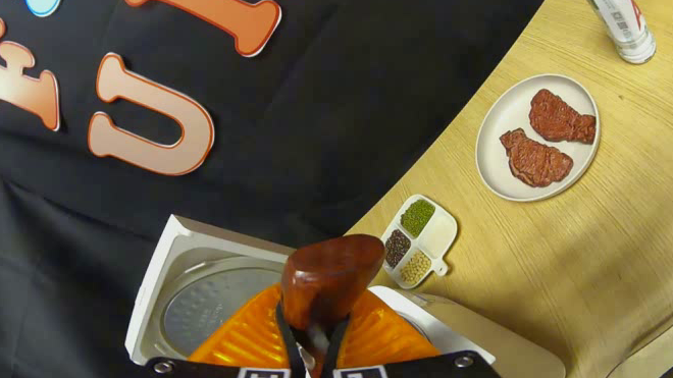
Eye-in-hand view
The distance from the camera to the surface at column 346, row 294 is 102 millimetres.
The distance from the camera to the surface at column 103, row 76 comes out to 498 millimetres.
The direct distance between the surface at column 346, row 294 and the surface at column 437, row 224 works out to 458 millimetres.
In the depth comparison of the surface at column 437, row 224 and the surface at column 372, row 218, the closer one is the surface at column 437, row 224.
For the surface at column 560, row 70 versus the surface at column 167, row 90, the deeper object is the surface at column 167, row 90.
